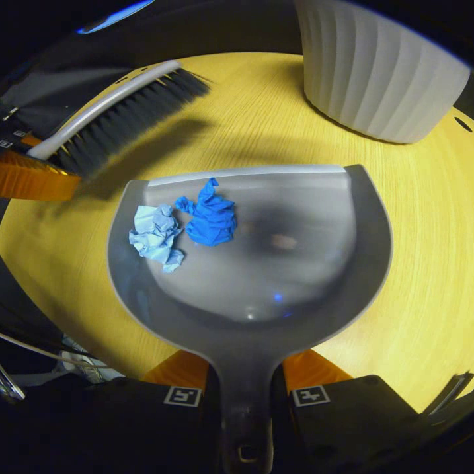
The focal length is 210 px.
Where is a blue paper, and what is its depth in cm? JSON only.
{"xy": [212, 225], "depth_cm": 15.3}
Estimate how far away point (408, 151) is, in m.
0.173
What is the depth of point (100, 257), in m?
0.191
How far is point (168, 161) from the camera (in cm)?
21.0
